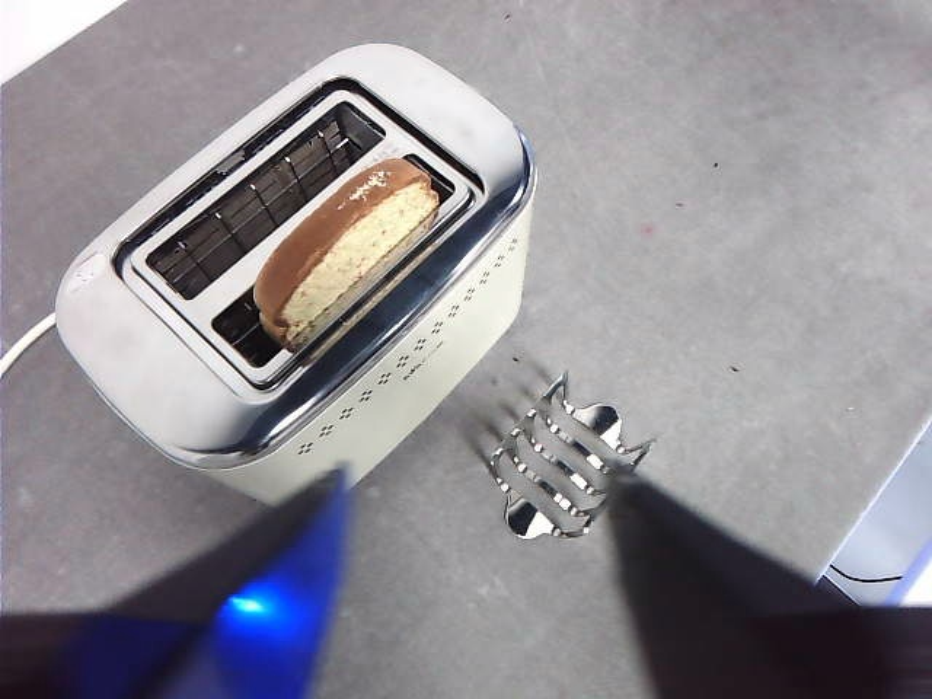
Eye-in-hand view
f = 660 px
If the robot picked up the toaster, would it need to carry it left or right to reach the bread? Answer in JSON.
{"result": "right"}

Which vertical direction in the image leads the gripper away from the bread? Answer in JSON.
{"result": "down"}

If the robot picked up the bread and carried it over to the toaster, would it move up or down in the image? Answer in JSON.
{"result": "down"}

